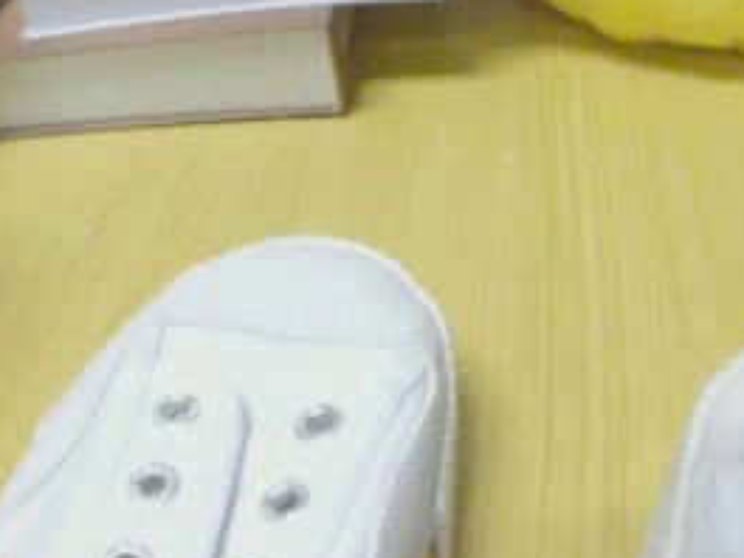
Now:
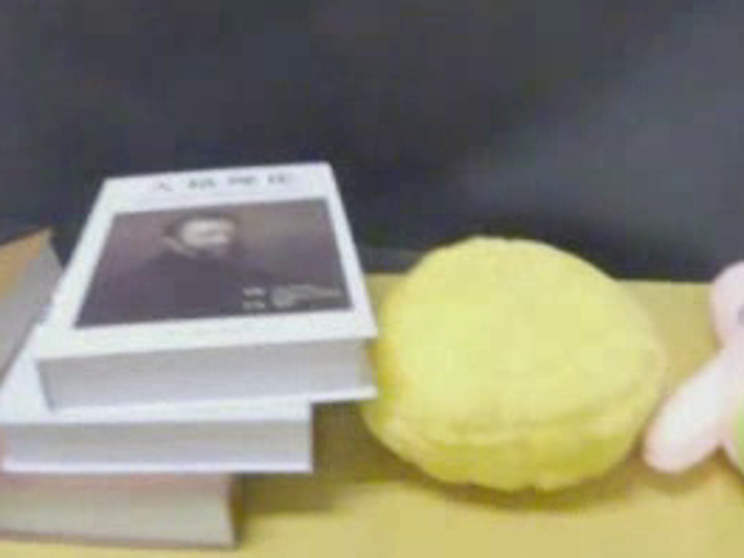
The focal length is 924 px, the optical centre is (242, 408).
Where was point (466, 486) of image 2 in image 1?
[652, 41]
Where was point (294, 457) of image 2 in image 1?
out of view
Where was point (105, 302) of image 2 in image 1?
out of view
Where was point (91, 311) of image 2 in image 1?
out of view
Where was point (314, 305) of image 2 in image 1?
out of view
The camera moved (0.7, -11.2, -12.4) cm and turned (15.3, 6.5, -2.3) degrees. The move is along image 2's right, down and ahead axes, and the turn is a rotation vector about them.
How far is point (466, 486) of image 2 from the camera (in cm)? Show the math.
Same point in image 1: (652, 41)
Lens distortion: too large to triangulate
Estimated depth ≈ 48.9 cm
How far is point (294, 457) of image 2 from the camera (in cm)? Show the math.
Same point in image 1: out of view, so can't triangulate
Estimated depth ≈ 45.1 cm
